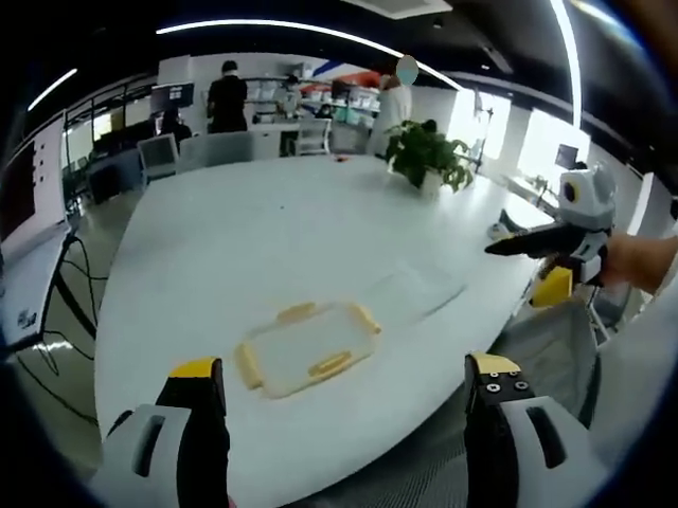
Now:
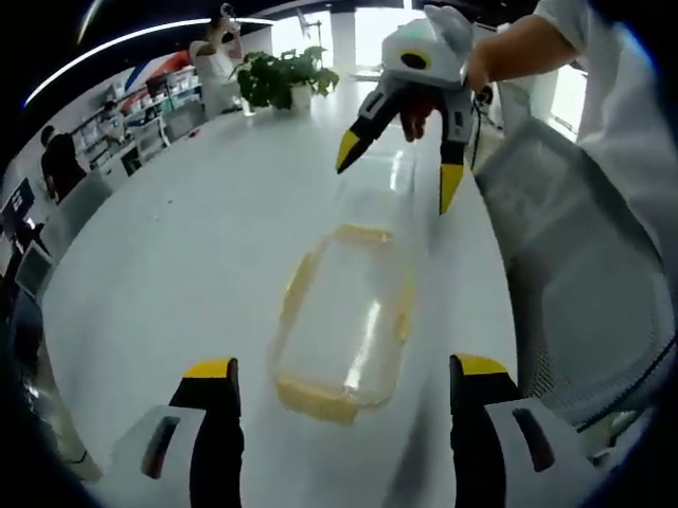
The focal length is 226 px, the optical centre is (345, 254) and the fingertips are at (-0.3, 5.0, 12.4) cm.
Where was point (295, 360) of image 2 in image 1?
[259, 344]
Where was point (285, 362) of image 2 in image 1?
[253, 341]
